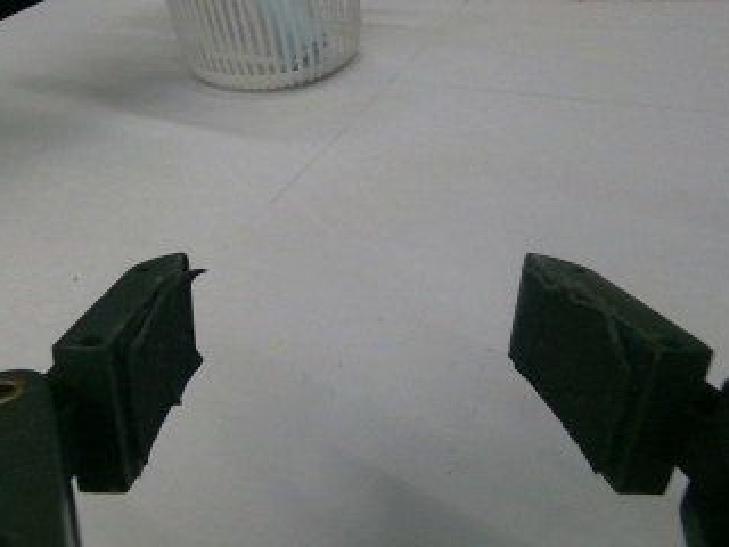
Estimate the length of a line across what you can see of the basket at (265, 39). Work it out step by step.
Physical size ≈ 11.8 cm
Opposite edges: (181, 45), (358, 45)
Size in pixels = 358 - 181 = 177 px
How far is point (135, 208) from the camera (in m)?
0.244
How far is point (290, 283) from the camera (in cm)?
19.2
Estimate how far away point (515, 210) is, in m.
0.203
